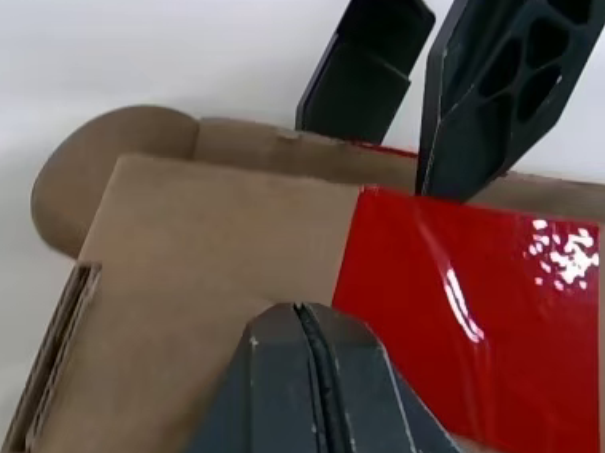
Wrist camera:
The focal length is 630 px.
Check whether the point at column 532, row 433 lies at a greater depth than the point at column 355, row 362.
yes
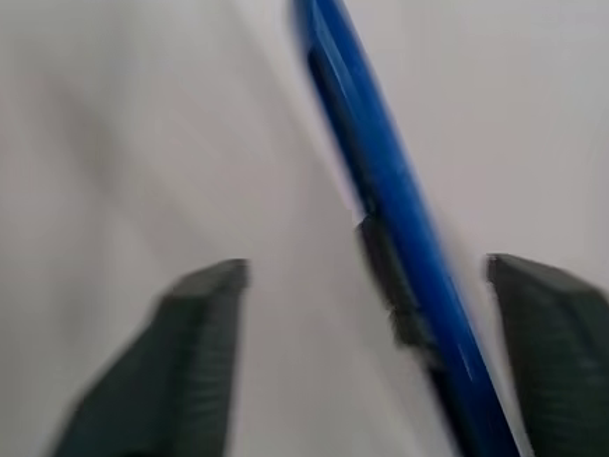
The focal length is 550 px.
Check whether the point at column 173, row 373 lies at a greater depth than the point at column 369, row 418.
no
